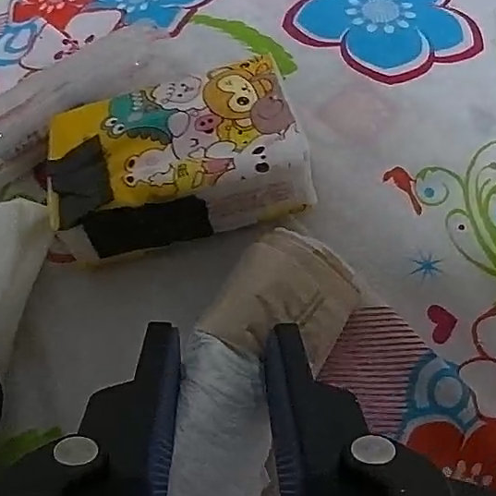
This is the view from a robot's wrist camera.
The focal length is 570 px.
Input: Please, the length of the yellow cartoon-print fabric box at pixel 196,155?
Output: Approx. 0.074 metres.
